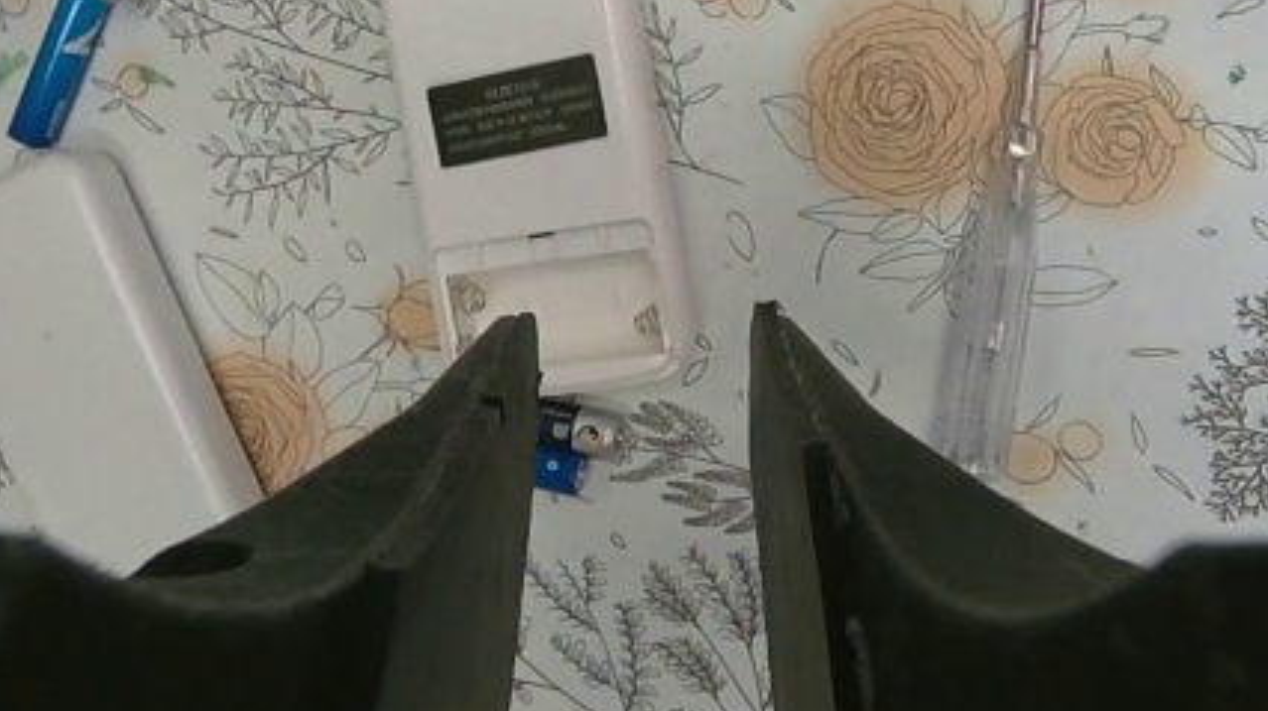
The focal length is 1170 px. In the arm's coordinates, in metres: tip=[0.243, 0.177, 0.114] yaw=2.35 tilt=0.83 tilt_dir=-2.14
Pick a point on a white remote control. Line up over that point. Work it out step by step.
White remote control: at (513, 135)
Going straight down, the gripper lands at: (765, 250)
Offset right in the picture ≈ -0.049 m
Offset up in the picture ≈ 0.024 m
Picture right, in the arm's axes = (cos(yaw), sin(yaw)) = (cos(2.35), sin(2.35)) = (-0.703, 0.711)
Picture up, in the arm's axes = (-sin(yaw), cos(yaw)) = (-0.711, -0.703)
Move = offset right · picture right + offset up · picture up = -0.049 · (-0.703, 0.711) + 0.024 · (-0.711, -0.703) = (0.017, -0.052) m
Goal = tip + move = (0.243, 0.177) + (0.017, -0.052) = (0.260, 0.125) m
Length of the move = √(0.017² + (-0.052)²) = 0.055 m
Lined up before the move (within 0.02 m)? 0.055 ≥ 0.02, so no
